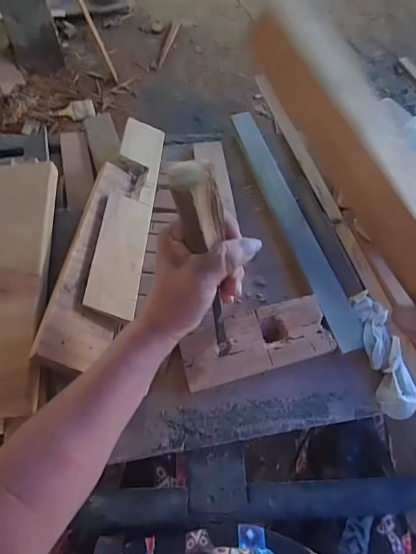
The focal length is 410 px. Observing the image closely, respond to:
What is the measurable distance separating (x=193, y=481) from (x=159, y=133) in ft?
1.396

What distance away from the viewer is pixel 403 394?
1.416 ft

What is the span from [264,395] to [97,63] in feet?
5.976

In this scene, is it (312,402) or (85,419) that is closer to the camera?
(85,419)

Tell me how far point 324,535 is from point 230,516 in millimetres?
139

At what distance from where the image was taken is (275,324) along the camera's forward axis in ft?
1.517

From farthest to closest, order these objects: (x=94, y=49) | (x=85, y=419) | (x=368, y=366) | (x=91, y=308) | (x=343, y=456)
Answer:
(x=94, y=49) > (x=343, y=456) > (x=368, y=366) > (x=91, y=308) > (x=85, y=419)

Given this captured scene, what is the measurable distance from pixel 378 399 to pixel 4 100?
1761 mm

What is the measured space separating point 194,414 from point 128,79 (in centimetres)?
169.6

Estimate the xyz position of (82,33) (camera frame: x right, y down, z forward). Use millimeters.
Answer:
(-591, -1146, 1921)

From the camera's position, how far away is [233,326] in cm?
45.0

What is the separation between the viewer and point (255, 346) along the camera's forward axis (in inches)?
17.37

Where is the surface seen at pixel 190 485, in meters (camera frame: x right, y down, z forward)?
(-0.017, 0.207, 0.406)

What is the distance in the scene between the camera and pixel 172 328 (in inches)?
12.57

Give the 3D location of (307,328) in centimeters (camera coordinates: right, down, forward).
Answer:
(11.0, 5.7, 44.9)

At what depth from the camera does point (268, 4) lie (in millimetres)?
2057

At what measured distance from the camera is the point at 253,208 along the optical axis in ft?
1.810

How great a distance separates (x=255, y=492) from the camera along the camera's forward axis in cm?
40.5

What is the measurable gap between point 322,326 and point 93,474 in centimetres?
27.6

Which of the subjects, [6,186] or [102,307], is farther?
[6,186]

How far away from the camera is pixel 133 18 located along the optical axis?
2041 millimetres

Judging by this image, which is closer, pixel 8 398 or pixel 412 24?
pixel 8 398

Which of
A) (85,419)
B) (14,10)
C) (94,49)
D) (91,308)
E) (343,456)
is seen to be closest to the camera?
(85,419)
